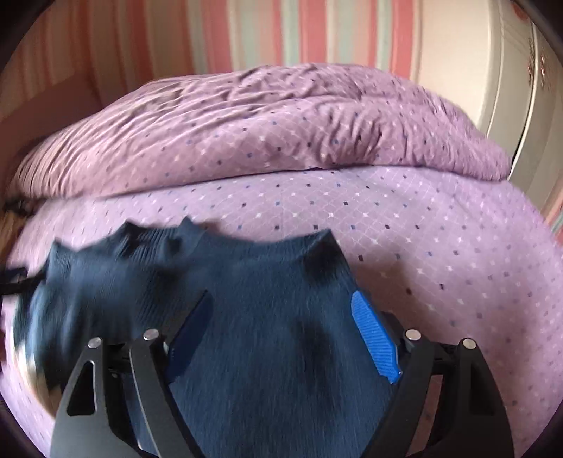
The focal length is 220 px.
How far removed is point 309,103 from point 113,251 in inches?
17.10

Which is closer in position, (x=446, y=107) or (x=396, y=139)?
(x=396, y=139)

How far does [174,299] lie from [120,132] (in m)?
0.432

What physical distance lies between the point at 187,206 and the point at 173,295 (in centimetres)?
19.7

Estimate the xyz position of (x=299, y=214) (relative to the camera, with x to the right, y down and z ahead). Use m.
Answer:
(0.025, -0.024, 0.310)

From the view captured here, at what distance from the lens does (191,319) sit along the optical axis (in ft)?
0.279

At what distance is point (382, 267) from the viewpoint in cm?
24.2

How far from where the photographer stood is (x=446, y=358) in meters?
0.057

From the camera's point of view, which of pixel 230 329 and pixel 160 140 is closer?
pixel 230 329

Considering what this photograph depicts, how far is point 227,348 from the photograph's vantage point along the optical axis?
5.82 inches

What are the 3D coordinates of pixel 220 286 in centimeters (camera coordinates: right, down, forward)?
(-5.7, 5.0, 19.2)

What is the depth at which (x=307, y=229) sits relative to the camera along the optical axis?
0.288 m

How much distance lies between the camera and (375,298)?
0.217 m

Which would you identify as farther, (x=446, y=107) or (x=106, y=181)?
(x=446, y=107)

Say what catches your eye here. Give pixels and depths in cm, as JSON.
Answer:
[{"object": "sweater", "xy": [267, 310], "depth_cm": 16.7}]

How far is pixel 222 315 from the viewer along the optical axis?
16.8 cm

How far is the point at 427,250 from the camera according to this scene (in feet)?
0.822

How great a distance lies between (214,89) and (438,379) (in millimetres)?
650
